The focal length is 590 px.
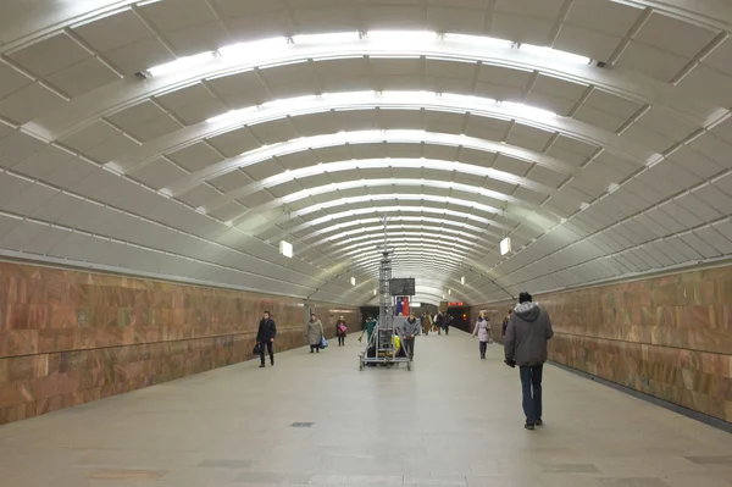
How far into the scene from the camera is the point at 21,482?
19.2 ft

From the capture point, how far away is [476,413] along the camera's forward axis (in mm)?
9992

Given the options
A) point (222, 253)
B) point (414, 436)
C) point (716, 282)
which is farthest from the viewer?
point (222, 253)

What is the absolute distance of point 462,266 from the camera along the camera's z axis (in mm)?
38688

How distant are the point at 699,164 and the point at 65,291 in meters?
10.7

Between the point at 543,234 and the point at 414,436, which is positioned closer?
the point at 414,436

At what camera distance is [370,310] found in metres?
70.4

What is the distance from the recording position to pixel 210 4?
6988mm

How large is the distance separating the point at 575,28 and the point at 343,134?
7.09m

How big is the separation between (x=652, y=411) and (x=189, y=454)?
7930mm

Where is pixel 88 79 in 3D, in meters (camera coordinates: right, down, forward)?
(-3.61, -2.13, 7.71)

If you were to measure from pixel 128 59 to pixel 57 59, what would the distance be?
0.88 meters

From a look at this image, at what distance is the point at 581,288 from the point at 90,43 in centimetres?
1512

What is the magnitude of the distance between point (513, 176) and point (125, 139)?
9282mm

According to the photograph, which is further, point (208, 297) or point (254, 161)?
point (208, 297)

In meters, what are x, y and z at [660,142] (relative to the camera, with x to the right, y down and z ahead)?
(4.45, -1.53, 8.95)

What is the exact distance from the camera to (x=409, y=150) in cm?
1464

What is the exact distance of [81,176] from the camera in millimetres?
9727

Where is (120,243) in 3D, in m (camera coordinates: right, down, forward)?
(-5.13, 0.00, 12.37)

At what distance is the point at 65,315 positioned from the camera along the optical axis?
10617 millimetres

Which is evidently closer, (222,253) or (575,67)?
(575,67)

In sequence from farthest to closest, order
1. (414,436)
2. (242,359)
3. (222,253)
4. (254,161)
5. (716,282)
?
(242,359) > (222,253) > (254,161) > (716,282) > (414,436)

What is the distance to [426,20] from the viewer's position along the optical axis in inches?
300
